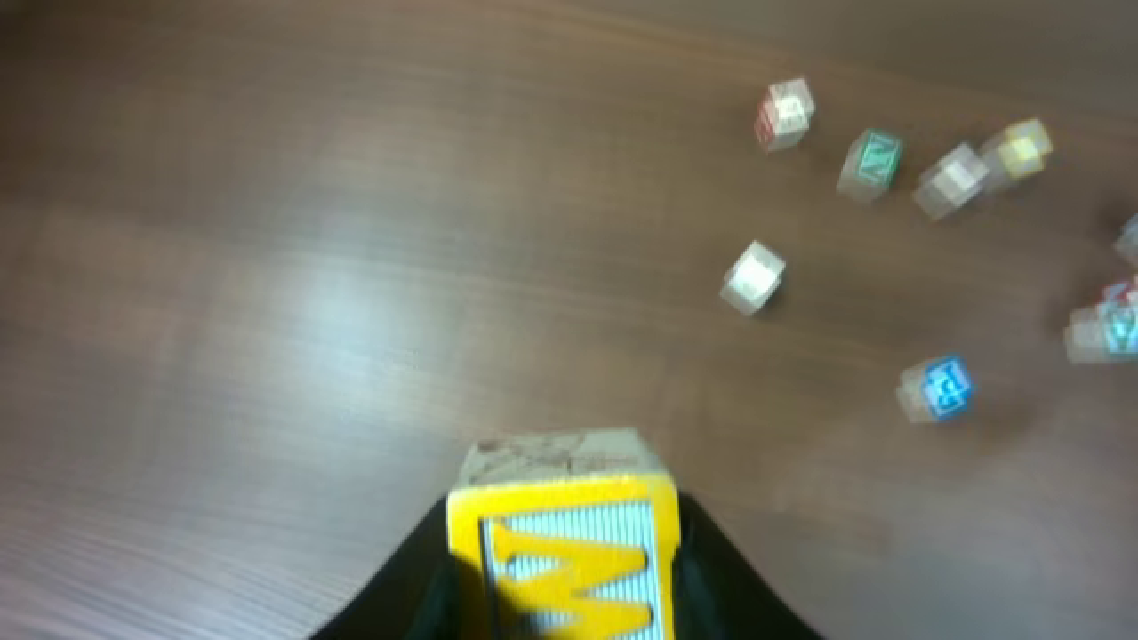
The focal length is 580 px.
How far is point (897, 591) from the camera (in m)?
0.412
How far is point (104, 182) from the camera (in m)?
0.476
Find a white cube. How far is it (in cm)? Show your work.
Pixel: (753, 278)
Opposite edges: (733, 304), (772, 255)
Size in pixels = √((772 - 733)² + (304 - 255)²) = 63 px
Physical size ≈ 4.9 cm
Depth = focal length × physical size / size in pixels = 580 × 4.9 / 63 = 45.1 cm
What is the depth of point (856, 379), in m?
0.442
